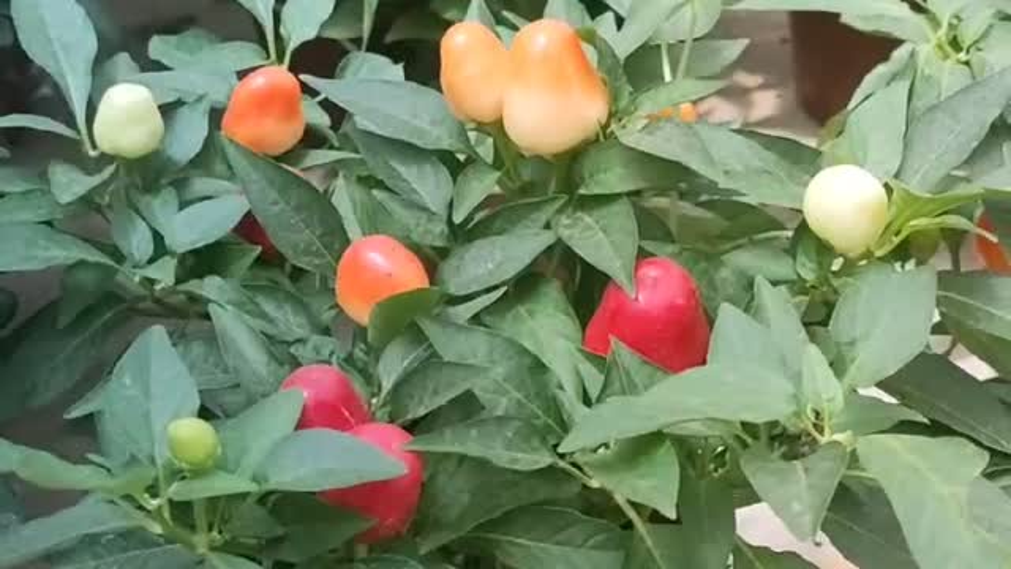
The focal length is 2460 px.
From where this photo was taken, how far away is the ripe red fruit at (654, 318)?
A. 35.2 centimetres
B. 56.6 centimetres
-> B
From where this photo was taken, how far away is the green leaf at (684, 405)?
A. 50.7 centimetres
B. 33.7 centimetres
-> A
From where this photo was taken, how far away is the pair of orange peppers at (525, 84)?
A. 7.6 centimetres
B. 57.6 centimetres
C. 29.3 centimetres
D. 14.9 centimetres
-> B
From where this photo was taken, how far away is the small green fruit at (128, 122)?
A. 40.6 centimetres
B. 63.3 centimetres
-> B
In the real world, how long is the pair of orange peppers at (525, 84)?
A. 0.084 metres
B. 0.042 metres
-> B
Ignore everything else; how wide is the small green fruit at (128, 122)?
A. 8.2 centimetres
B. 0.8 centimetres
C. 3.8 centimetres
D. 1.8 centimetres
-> D
